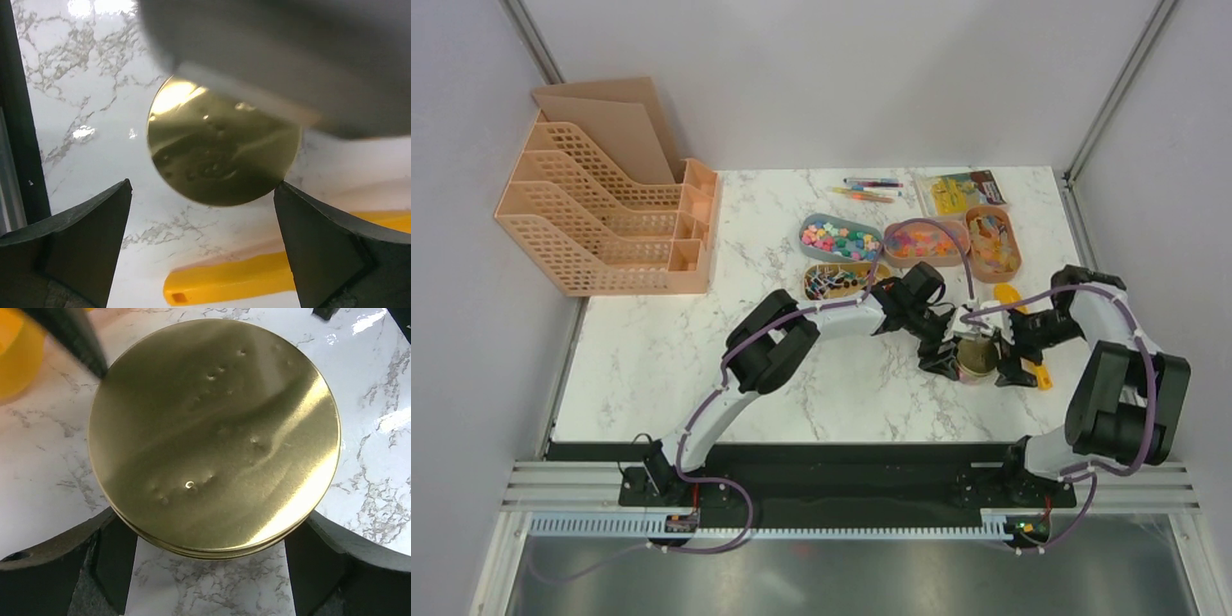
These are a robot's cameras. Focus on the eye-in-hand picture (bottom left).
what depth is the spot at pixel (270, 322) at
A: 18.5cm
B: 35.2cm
A
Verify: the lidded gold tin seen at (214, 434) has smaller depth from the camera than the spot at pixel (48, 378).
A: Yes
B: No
A
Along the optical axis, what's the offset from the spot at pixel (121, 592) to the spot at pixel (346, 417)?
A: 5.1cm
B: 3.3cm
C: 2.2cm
A
